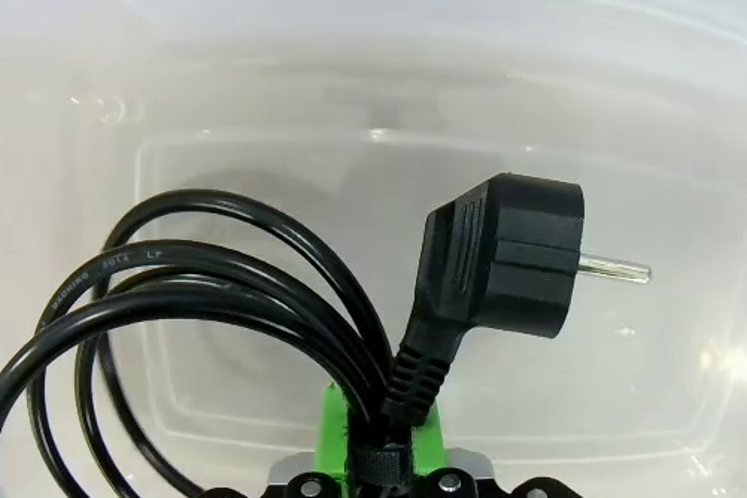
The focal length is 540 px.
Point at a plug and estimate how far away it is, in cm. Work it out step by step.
Location: (500, 258)
Edge pixels: (434, 210), (509, 330)
Size in pixels = sqrt((509 - 434)^2 + (330 - 210)^2) = 142 px
Actual size: about 3.0 cm
Depth = focal length * actual size / size in pixels = 540 * 3.0 / 142 = 11.4 cm
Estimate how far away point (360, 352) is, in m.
0.13
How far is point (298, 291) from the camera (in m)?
0.13
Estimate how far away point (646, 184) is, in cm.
16.9
